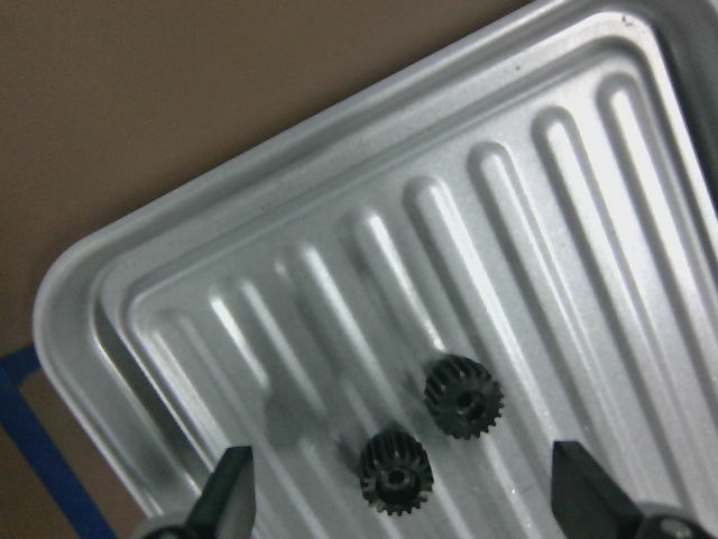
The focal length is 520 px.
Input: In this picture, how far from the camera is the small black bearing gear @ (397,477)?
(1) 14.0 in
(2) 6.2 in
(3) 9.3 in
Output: (2)
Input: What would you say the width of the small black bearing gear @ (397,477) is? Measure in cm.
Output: 2.1 cm.
